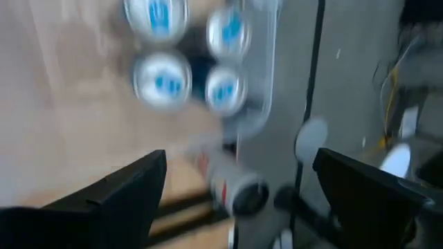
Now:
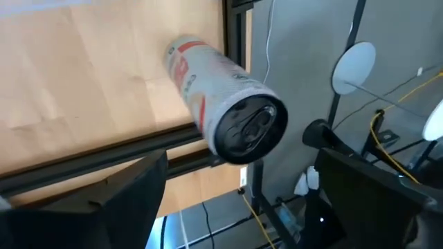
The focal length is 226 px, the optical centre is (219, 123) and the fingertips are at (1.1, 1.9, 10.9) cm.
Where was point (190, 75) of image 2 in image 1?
[211, 167]
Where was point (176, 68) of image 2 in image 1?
[199, 161]
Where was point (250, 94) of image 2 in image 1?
[250, 181]
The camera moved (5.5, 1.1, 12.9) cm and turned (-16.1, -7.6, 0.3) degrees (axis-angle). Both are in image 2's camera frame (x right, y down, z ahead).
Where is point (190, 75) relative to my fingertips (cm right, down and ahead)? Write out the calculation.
In image 1: (211, 167)
Lens distortion: small
With the camera's turn undone = (211, 167) rotated by (16.1, 7.6, -0.3) degrees = (241, 103)
Parallax in x = 241 - 190 = 51 px
Pixels from centre = 241 - 219 = 22 px
Depth = (focal length * move right - pixels from centre * move ahead) / parallax = (226 * 5.5 - 22 * 12.9) / 51 = (1243 - 283.8) / 51 = 959.2 / 51 = 18.8 cm
Right of the camera = (x - centre x) * depth / focal length = (190 - 219) * 18.8 / 226 = -2.4 cm
Down from the camera = (y - centre y) * depth / focal length = (75 - 123) * 18.8 / 226 = -4.0 cm
From the fingertips = (right, down, depth) - fingertips = (-2.4, -4.0, 18.8) - (1.1, 1.9, 10.9) = (-3.5, -5.9, 7.9) cm
Between the fingers? no
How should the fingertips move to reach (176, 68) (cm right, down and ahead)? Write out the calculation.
In image 1: (199, 161)
Lens distortion: small
With the camera's turn undone = (199, 161) rotated by (16.1, 7.6, -0.3) degrees = (229, 97)
Parallax in x = 229 - 176 = 53 px
Pixels from centre = 229 - 219 = 10 px
Depth = (focal length * move right - pixels from centre * move ahead) / parallax = (226 * 5.5 - 10 * 12.9) / 53 = (1243 - 129) / 53 = 1114 / 53 = 21.0 cm
Right of the camera = (x - centre x) * depth / focal length = (176 - 219) * 21.0 / 226 = -4.0 cm
Down from the camera = (y - centre y) * depth / focal length = (68 - 123) * 21.0 / 226 = -5.1 cm
From the fingertips = (right, down, depth) - fingertips = (-4.0, -5.1, 21.0) - (1.1, 1.9, 10.9) = (-5.1, -7.0, 10.1) cm
Between the fingers? no
